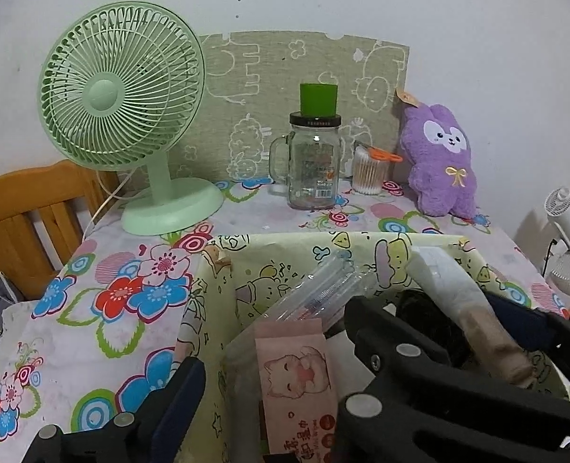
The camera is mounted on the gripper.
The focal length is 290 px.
Q: If I'm looking through this camera, how far away is the folded beige-and-white cloth seen at (470, 304)?
A. 0.020 meters B. 0.035 meters C. 0.062 meters D. 0.108 meters
A: D.
Q: Which is at a greater distance from the camera, the purple plush seen at (442, 162) or the flowered cloth seen at (69, 341)?
A. the purple plush B. the flowered cloth
A: A.
Q: How far is the green fan seen at (121, 96) from where the picture was taken?
A. 0.364 meters B. 0.251 meters
A: B.
Q: How far apart are the spot at pixel (128, 435) and the flowered cloth seen at (69, 341) in real space, point to point?
A. 0.515 meters B. 0.252 meters C. 1.053 meters
A: B.
Q: Looking at this photo, would you say the spot at pixel (353, 93) is nearer to the camera than the cartoon-printed fabric storage box seen at (216, 294)?
A. Yes B. No
A: B.
